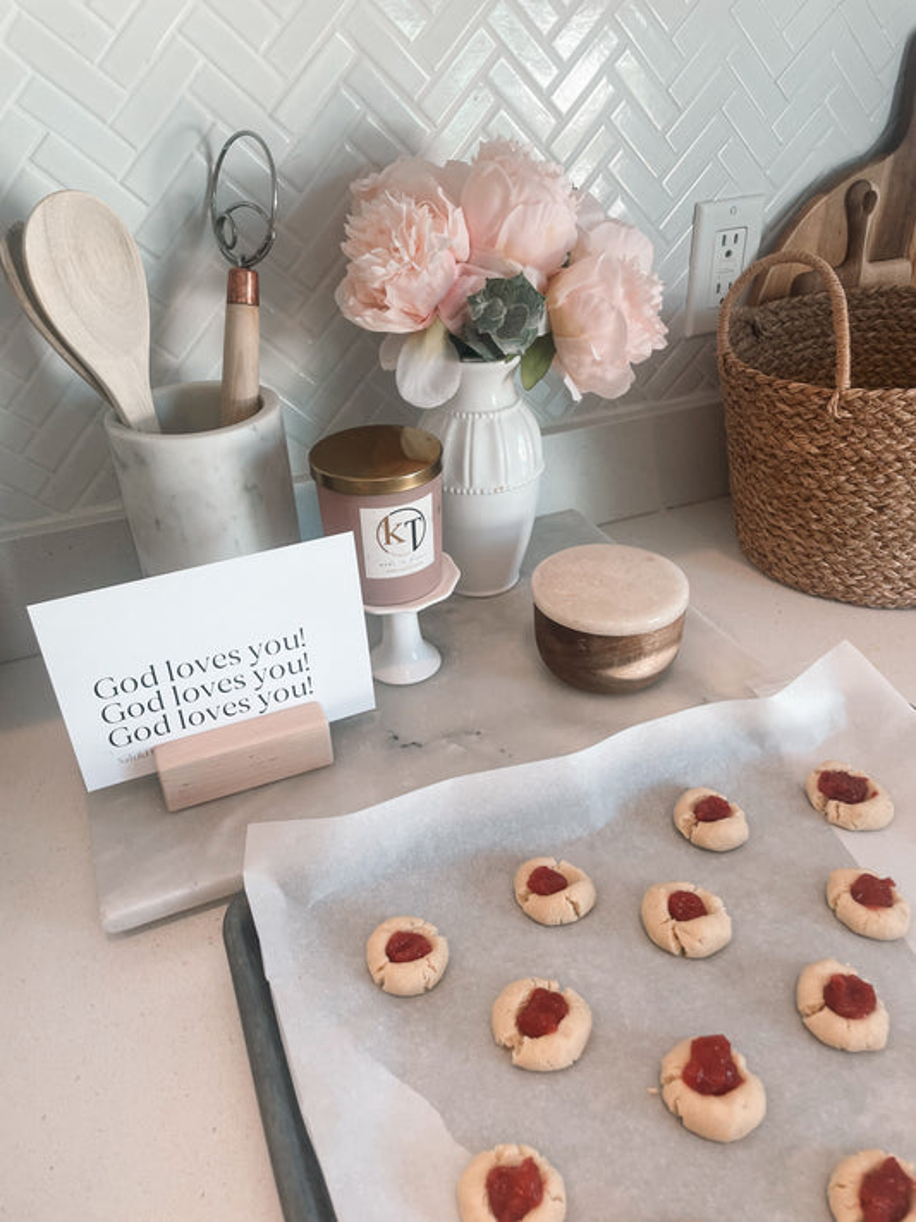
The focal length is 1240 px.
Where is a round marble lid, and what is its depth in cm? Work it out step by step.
Location: (609, 590)
Edge pixels: (531, 585), (688, 593)
Size in pixels = √((688 - 531)² + (593 - 585)²) = 157 px
Actual size ≈ 10.2 cm
Distance = focal length × actual size / size in pixels = 1240 × 10.2 / 157 = 80.6 cm
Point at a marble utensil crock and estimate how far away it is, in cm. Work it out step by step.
Location: (203, 480)
Edge pixels: (110, 449), (294, 509)
Size in pixels = √((294 - 110)² + (509 - 449)²) = 194 px
Actual size ≈ 11.9 cm
Distance = focal length × actual size / size in pixels = 1240 × 11.9 / 194 = 76.1 cm
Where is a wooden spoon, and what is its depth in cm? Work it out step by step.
Location: (95, 296)
Edge pixels: (55, 193), (146, 432)
Size in pixels = √((146 - 55)² + (432 - 193)²) = 256 px
Actual size ≈ 15.1 cm
Distance = focal length × actual size / size in pixels = 1240 × 15.1 / 256 = 73.1 cm
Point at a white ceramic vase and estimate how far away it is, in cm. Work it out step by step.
Location: (487, 475)
Edge pixels: (487, 361), (488, 593)
Size in pixels = √((488 - 487)² + (593 - 361)²) = 232 px
Actual size ≈ 16.1 cm
Distance = focal length × actual size / size in pixels = 1240 × 16.1 / 232 = 86.1 cm
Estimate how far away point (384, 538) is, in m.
0.776
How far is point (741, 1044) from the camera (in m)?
0.639
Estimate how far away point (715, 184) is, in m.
0.957
